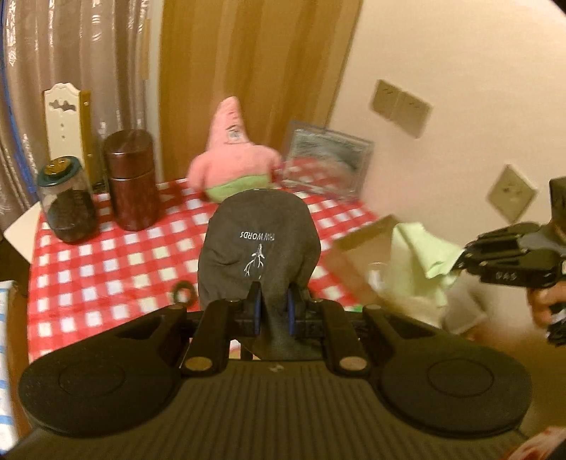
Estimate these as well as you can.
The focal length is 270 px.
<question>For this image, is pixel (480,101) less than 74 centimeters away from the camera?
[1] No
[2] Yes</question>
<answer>2</answer>
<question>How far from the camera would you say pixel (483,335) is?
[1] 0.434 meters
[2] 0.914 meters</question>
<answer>1</answer>
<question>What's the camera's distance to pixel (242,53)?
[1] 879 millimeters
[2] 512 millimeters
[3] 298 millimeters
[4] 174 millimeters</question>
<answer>2</answer>
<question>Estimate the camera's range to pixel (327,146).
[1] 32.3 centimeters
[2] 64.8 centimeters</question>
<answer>2</answer>
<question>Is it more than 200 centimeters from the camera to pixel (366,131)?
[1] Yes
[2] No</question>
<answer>2</answer>
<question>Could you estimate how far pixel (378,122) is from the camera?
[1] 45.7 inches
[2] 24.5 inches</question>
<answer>2</answer>
